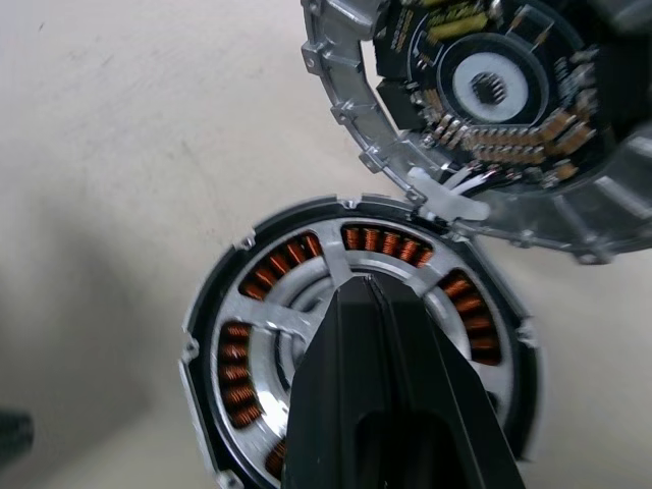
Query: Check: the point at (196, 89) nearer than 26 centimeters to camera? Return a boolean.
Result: True
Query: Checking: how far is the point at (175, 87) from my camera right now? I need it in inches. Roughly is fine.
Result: 8 inches.
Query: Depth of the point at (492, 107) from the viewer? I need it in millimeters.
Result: 88 millimeters.
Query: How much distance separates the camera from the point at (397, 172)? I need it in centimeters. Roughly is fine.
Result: 12 centimeters.
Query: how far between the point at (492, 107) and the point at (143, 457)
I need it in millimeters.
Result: 134 millimeters.
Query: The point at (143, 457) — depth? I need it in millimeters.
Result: 119 millimeters.
